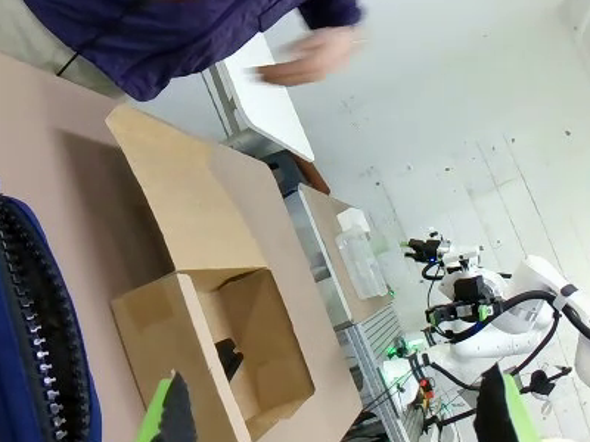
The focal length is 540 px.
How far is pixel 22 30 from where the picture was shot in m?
0.601

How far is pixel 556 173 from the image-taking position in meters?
3.205

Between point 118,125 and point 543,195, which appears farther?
point 543,195

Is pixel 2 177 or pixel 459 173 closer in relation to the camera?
pixel 2 177

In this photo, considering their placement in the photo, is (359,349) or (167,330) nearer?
(167,330)

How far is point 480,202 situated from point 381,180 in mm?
676

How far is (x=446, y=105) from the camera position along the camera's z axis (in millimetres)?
3416

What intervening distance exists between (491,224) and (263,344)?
115.55 inches

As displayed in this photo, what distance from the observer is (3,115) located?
0.467 metres

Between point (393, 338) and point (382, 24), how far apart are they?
160.9cm

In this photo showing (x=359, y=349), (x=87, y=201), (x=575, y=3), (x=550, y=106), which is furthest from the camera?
(x=550, y=106)

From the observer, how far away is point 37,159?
1.628 feet

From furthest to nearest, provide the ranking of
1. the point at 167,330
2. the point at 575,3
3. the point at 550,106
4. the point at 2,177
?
the point at 550,106 → the point at 575,3 → the point at 167,330 → the point at 2,177

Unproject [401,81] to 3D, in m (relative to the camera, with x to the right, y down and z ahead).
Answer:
(0.724, -0.947, 3.499)

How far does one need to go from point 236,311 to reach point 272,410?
14.3cm

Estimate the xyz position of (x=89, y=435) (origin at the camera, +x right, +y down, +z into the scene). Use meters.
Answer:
(-0.129, 0.134, 0.300)

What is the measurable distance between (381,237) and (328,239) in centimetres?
146.7

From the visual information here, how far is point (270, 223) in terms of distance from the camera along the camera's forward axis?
41.88 inches

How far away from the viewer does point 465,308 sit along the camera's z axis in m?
1.035

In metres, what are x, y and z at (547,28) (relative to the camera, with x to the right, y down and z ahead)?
(1.726, -1.321, 3.217)

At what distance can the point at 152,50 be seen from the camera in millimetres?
695

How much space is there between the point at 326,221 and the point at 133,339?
175.8 centimetres

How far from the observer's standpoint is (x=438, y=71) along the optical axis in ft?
11.251
